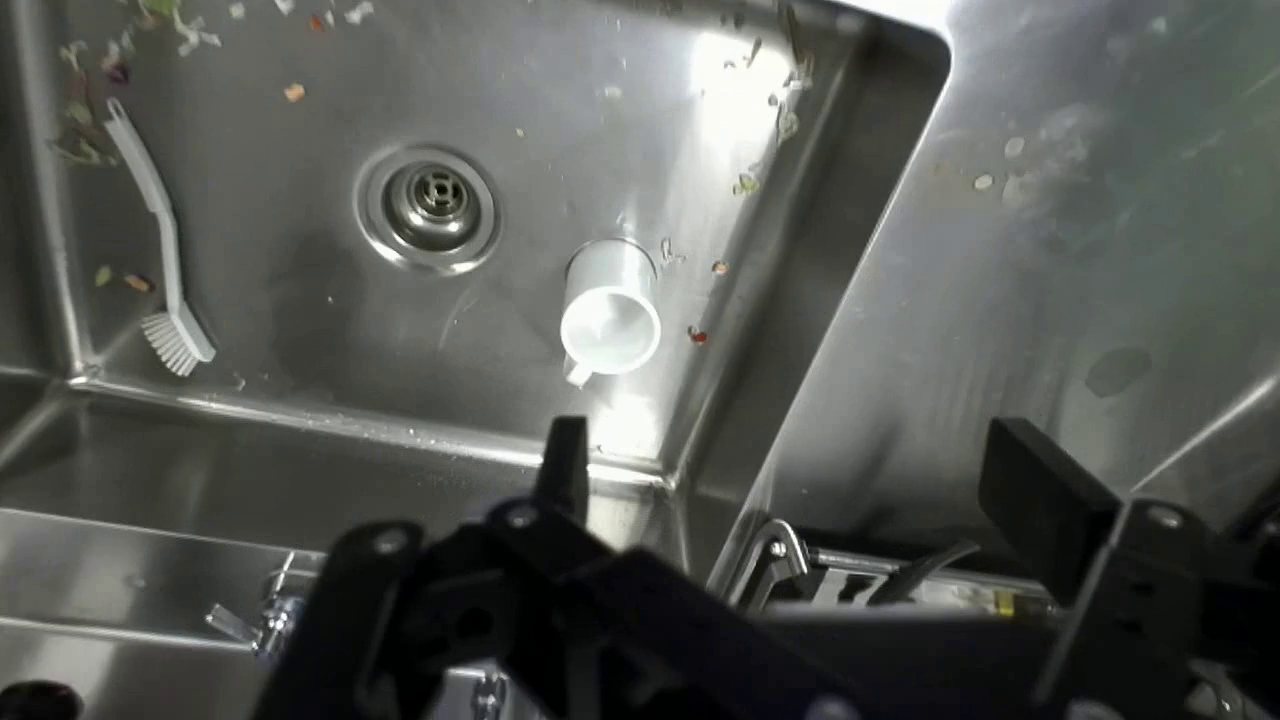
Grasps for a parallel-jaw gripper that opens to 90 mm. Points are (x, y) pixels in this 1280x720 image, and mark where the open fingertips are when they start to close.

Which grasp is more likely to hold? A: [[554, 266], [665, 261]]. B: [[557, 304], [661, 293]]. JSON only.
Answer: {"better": "B", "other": "slips"}

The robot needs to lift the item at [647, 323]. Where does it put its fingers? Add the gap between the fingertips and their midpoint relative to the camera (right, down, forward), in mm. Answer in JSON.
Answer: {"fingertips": [[558, 323], [662, 323]], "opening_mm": 90, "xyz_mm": [-31, -35, 637]}

